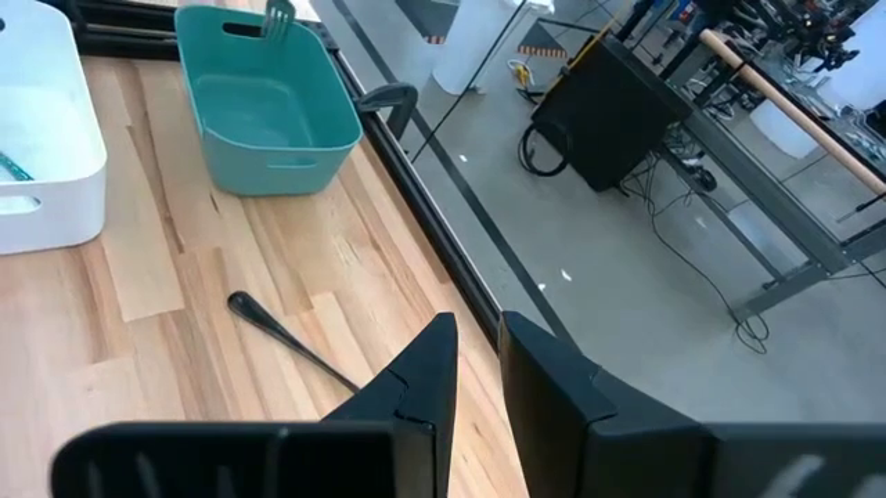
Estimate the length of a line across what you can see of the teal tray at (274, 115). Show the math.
Real span: about 15.9 cm
Edges: (194, 112), (340, 78)
Span in pixels = sqrt((340 - 194)^2 + (112 - 78)^2) = 150 px
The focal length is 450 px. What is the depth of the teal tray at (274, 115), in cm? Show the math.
Distance from the camera = focal length * real span / span in pixels = 450 * 15.9 / 150 = 47.7 cm
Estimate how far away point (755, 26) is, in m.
2.36
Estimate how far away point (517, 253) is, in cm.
188.5
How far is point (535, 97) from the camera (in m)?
2.82
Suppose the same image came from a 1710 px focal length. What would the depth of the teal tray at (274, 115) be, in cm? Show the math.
Distance from the camera = focal length * real span / span in pixels = 1710 * 15.9 / 150 = 181.3 cm
